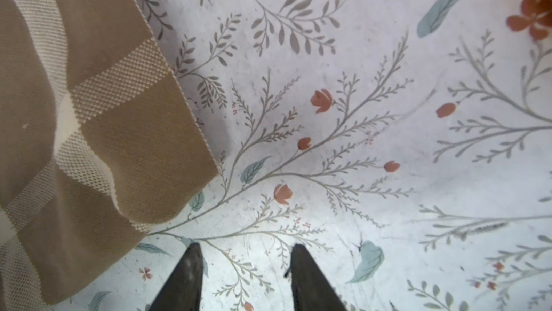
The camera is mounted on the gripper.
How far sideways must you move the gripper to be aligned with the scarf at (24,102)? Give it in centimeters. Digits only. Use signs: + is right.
-15.1
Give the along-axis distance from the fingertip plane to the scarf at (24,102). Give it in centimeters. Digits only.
8.3
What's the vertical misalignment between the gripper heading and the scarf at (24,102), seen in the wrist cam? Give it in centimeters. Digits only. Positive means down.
-3.1
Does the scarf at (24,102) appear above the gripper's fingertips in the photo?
yes
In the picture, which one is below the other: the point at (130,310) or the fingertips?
the point at (130,310)
